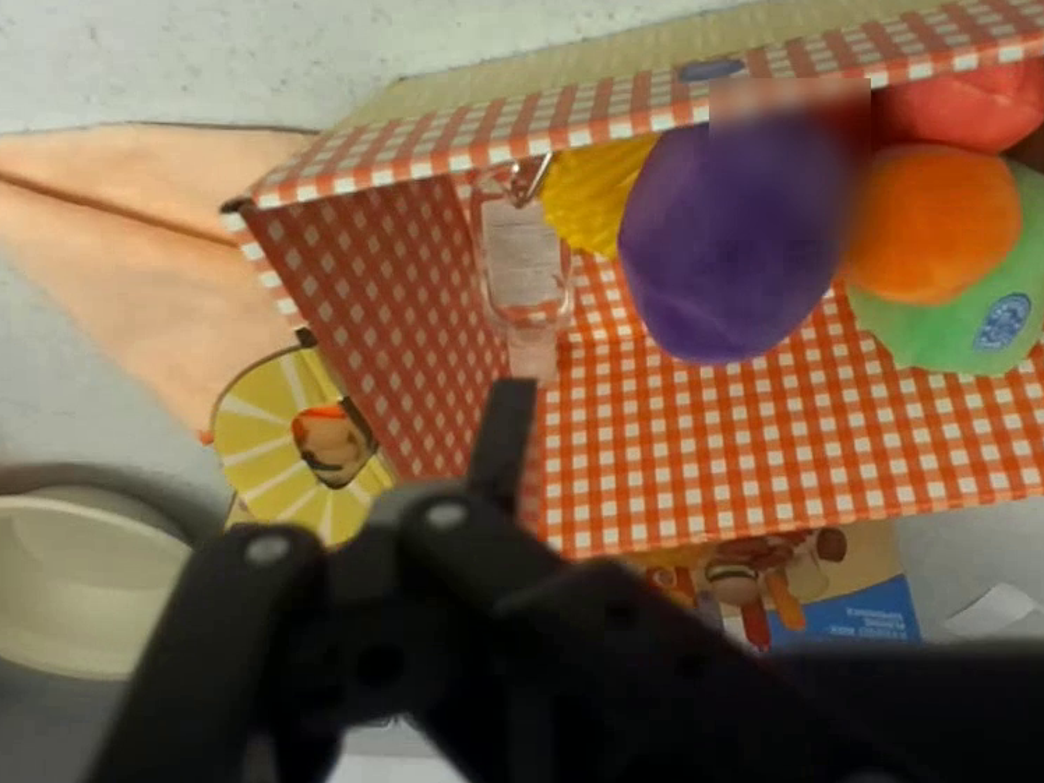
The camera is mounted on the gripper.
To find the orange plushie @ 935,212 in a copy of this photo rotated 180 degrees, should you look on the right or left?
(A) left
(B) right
A
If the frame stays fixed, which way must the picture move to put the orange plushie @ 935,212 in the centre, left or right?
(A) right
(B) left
B
